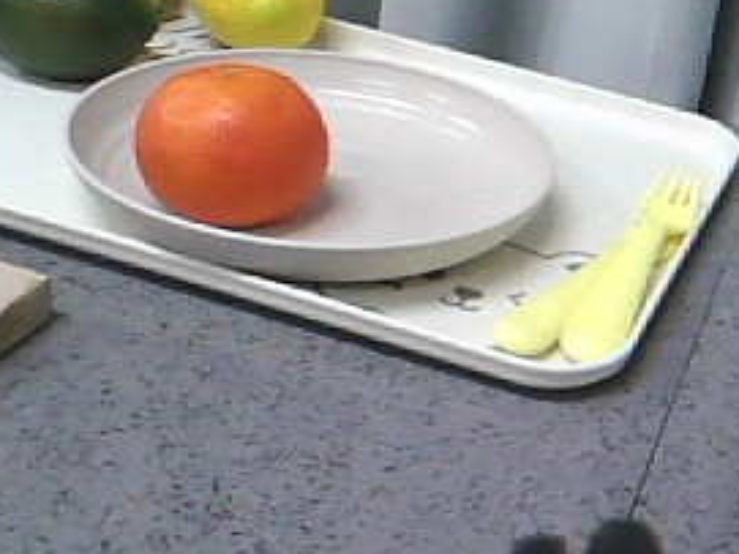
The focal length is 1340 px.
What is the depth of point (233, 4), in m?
0.659
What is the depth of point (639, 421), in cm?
46.7
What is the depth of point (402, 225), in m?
0.562
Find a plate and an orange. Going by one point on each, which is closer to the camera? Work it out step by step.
Plate: at (445, 170), depth ≈ 61.4 cm
Orange: at (233, 146), depth ≈ 49.7 cm
Compare the depths: 49.7 < 61.4
Answer: orange
